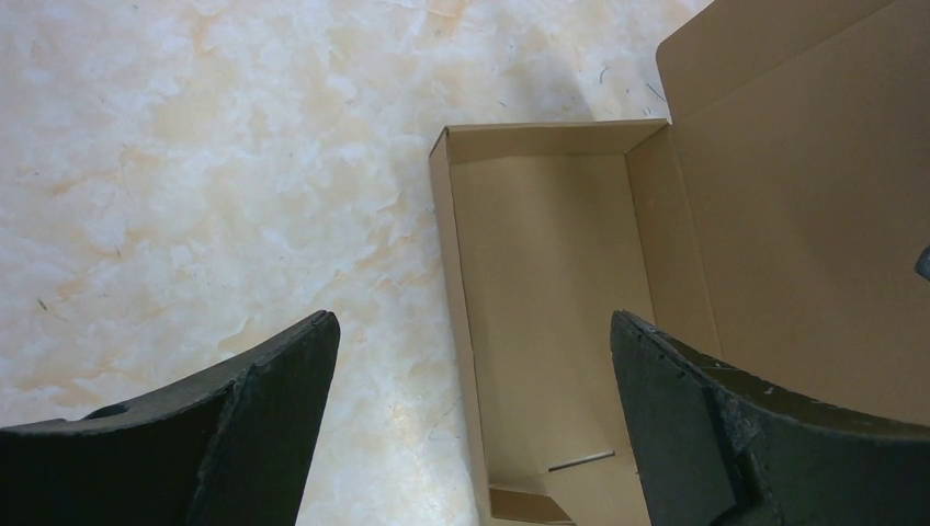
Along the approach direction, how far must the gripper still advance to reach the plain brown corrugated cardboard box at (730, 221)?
15.1 centimetres

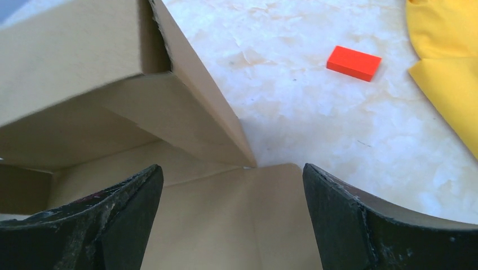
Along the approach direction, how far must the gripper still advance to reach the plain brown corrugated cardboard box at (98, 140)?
7.0 centimetres

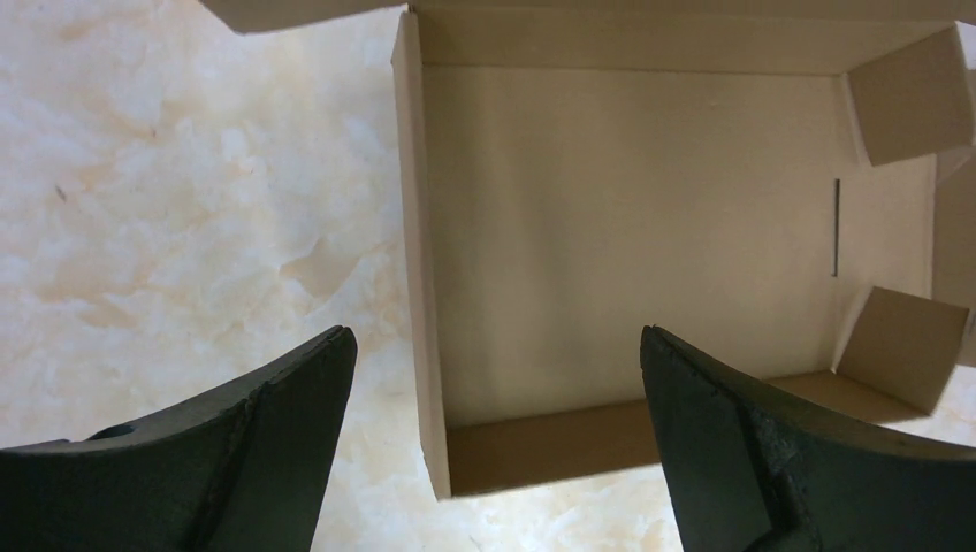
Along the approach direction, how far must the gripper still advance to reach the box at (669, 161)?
14.4 centimetres

